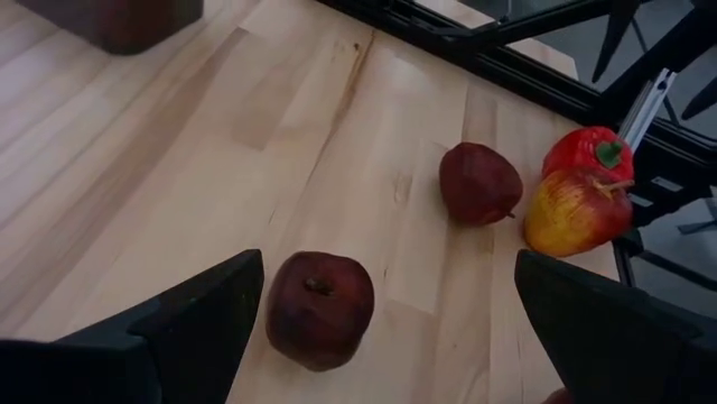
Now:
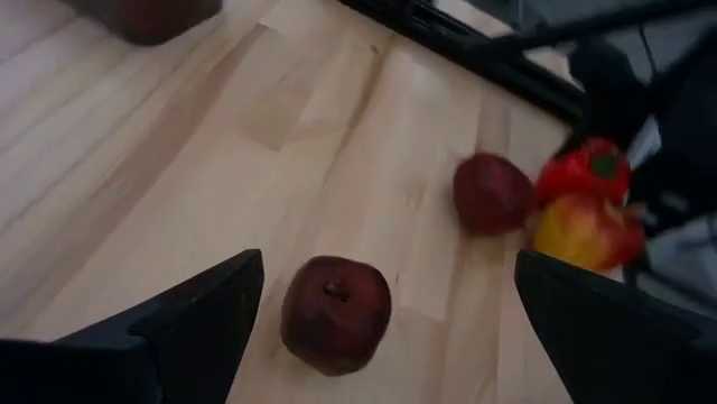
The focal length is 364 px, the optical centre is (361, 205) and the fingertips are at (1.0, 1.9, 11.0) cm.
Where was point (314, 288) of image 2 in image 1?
[294, 284]
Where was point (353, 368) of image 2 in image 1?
[336, 363]
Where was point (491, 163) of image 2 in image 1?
[476, 152]
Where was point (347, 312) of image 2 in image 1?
[328, 306]
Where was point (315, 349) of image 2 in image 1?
[298, 345]
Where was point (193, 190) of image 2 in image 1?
[178, 192]
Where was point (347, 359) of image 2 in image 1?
[330, 354]
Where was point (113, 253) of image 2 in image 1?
[101, 256]
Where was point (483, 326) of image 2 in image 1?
[473, 316]
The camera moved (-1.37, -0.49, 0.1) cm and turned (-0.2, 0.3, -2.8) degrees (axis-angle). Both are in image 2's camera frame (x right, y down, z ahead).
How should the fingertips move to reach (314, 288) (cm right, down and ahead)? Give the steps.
Match in image 1: (294, 284)
Lens distortion: small
Without the rotation = (294, 284) rotated by (0.2, -0.3, 2.8) degrees = (288, 279)
Parallax in x = 288 - 314 = -26 px
Pixels from centre = 288 - 361 = -73 px
Depth = (focal length × move right - pixels from centre × move ahead) / parallax = (364 × (-1.37) - (-73) × 0.1) / (-26) = (-498.68 - (-7.3)) / (-26) = -491.38 / (-26) = 18.9 cm
Right of the camera = (x - centre x) × depth / focal length = (314 - 361) × 18.9 / 364 = -2.4 cm
Down from the camera = (y - centre y) × depth / focal length = (288 - 205) × 18.9 / 364 = 4.3 cm
Offset = (right, down, depth) - fingertips = (-2.4, 4.3, 18.9) - (1.0, 1.9, 11.0) = (-3.4, 2.4, 7.9) cm
Between the fingers? no
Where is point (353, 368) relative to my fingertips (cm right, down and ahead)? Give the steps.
Match in image 1: (336, 363)
Lens distortion: small
Without the rotation = (336, 363) rotated by (0.2, -0.3, 2.8) degrees = (326, 360)
Parallax in x = 326 - 353 = -27 px
Pixels from centre = 326 - 361 = -35 px
Depth = (focal length × move right - pixels from centre × move ahead) / parallax = (364 × (-1.37) - (-35) × 0.1) / (-27) = (-498.68 - (-3.5)) / (-27) = -495.18 / (-27) = 18.3 cm
Right of the camera = (x - centre x) × depth / focal length = (353 - 361) × 18.3 / 364 = -0.4 cm
Down from the camera = (y - centre y) × depth / focal length = (368 - 205) × 18.3 / 364 = 8.2 cm
Offset = (right, down, depth) - fingertips = (-0.4, 8.2, 18.3) - (1.0, 1.9, 11.0) = (-1.4, 6.3, 7.3) cm
Between the fingers? no
